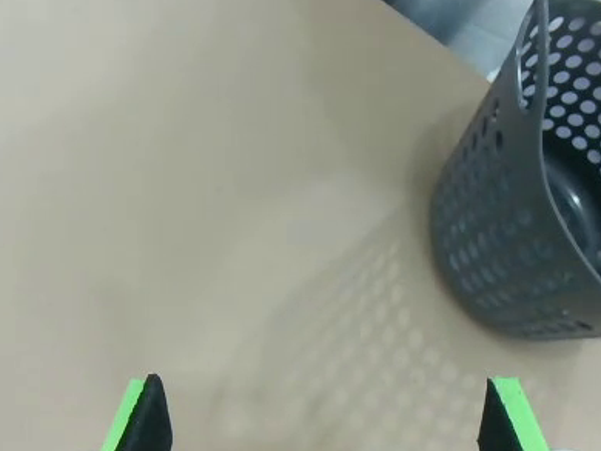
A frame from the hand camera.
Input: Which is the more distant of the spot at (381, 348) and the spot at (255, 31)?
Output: The spot at (255, 31) is the farther one.
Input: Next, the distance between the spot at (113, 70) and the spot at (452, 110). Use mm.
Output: Straight line: 324 millimetres.
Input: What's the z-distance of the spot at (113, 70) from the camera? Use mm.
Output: It's about 477 millimetres away.
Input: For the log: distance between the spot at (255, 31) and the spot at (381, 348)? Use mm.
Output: They're about 315 millimetres apart.
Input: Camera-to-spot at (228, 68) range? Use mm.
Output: 496 millimetres, roughly.
